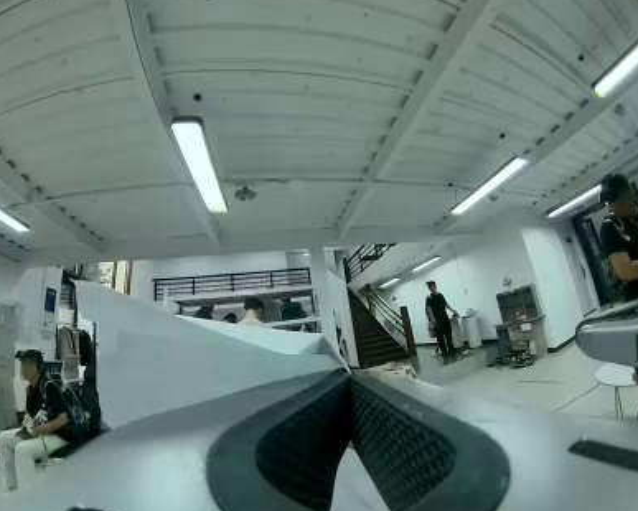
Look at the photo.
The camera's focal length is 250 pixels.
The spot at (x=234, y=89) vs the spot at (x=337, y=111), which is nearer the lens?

spot at (x=234, y=89)

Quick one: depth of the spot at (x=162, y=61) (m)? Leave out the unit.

1.21

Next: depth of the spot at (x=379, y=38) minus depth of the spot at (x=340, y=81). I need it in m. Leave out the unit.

-0.31

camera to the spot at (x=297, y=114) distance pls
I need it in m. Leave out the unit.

1.82

